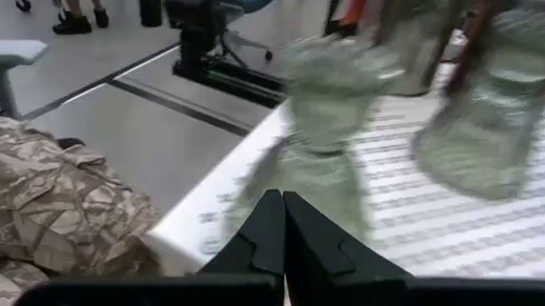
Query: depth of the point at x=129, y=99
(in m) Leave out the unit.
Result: 2.063
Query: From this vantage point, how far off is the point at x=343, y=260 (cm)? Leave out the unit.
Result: 6.5
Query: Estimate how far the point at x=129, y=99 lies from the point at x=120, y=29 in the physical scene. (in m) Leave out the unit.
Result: 1.253
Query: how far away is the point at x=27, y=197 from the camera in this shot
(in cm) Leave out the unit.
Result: 48.0
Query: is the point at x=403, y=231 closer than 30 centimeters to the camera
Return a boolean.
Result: True
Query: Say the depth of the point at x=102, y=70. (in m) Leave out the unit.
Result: 2.324
